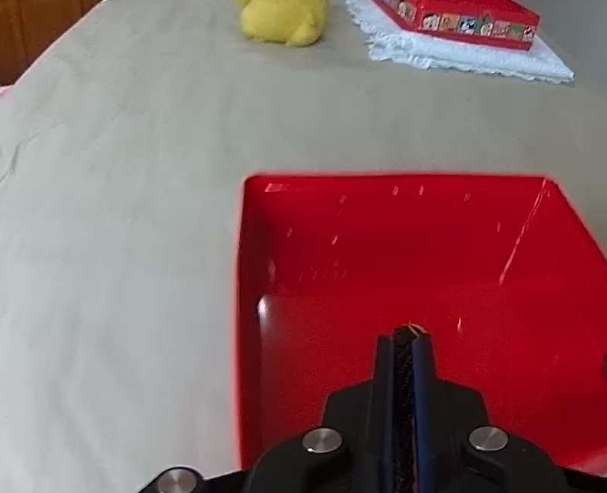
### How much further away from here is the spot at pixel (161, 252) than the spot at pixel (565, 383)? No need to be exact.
Approx. 79 mm.

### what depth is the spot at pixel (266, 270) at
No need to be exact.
Approx. 357 mm.

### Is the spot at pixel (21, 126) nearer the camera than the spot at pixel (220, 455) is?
No.

